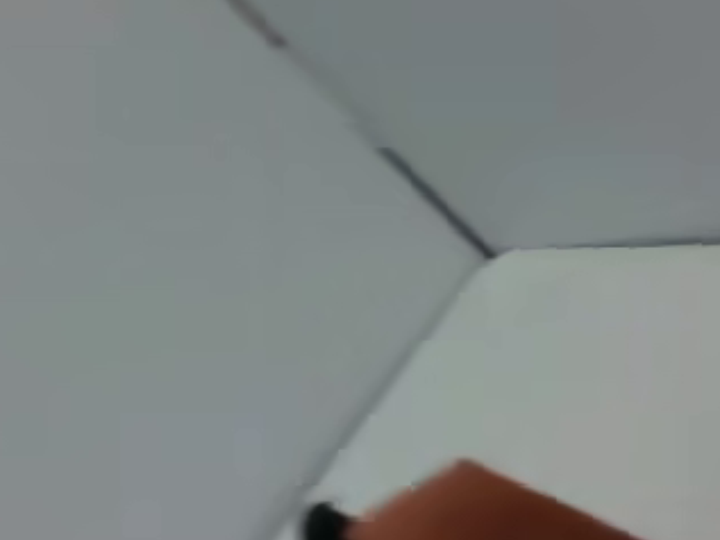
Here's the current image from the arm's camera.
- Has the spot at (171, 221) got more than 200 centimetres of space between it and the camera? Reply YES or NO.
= NO
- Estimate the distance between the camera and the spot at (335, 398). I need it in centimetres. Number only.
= 81.6
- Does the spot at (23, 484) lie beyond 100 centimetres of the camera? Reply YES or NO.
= NO
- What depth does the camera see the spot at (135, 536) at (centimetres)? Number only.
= 76.5
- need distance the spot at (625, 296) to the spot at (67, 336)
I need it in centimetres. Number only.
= 29.8
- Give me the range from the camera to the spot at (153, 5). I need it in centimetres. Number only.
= 76.9
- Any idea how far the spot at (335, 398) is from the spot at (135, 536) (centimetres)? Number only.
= 14.2
